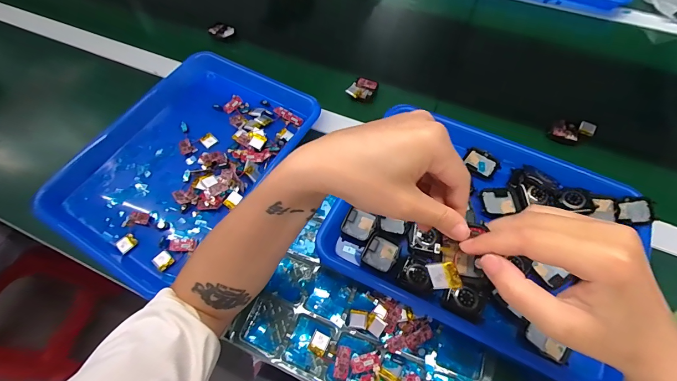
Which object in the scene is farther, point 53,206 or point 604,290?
point 53,206

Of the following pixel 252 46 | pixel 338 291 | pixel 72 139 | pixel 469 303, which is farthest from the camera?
pixel 72 139

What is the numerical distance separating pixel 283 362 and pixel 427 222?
0.224 metres

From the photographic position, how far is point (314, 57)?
1.594 metres

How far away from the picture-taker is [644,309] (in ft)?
0.585

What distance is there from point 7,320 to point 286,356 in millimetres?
1400

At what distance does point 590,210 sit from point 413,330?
0.822 ft

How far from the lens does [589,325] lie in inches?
7.30

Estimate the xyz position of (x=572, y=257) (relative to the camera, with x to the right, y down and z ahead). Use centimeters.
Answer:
(13.0, 3.7, 18.6)

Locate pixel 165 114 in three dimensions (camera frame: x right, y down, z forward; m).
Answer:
(-0.266, -0.117, 0.514)

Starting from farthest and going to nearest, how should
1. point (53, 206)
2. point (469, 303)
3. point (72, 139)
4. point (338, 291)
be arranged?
point (72, 139)
point (53, 206)
point (338, 291)
point (469, 303)

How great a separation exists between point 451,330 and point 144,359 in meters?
0.284

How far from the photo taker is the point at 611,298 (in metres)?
0.177

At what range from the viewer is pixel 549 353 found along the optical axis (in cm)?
32.3

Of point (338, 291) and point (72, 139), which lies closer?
point (338, 291)

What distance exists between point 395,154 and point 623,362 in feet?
0.572

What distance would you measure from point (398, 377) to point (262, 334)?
149mm

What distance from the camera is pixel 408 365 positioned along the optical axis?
1.107 ft

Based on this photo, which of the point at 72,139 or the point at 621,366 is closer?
the point at 621,366

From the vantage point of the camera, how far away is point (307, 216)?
260 millimetres

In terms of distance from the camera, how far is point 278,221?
247mm

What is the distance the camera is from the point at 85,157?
471 mm

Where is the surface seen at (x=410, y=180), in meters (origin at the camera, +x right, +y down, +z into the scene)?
(0.045, -0.006, 0.209)
